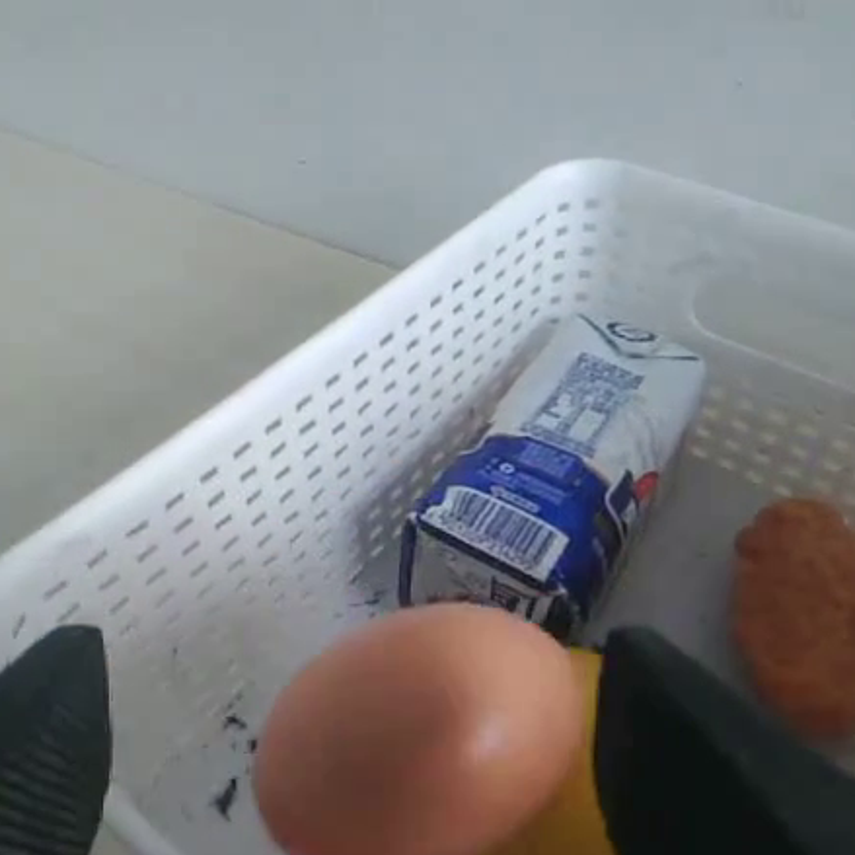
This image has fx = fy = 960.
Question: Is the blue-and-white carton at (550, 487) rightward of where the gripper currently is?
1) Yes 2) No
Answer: 1

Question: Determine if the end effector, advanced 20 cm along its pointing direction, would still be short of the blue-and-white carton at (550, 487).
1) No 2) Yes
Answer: 1

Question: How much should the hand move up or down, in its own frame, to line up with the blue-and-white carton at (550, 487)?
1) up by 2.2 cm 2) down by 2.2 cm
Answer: 2

